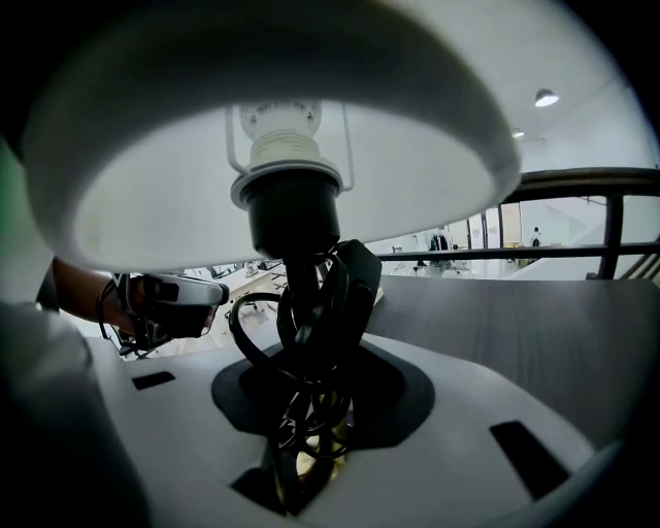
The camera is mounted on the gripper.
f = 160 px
Which has the lower depth value, point [459, 225] or point [202, 330]?

point [202, 330]

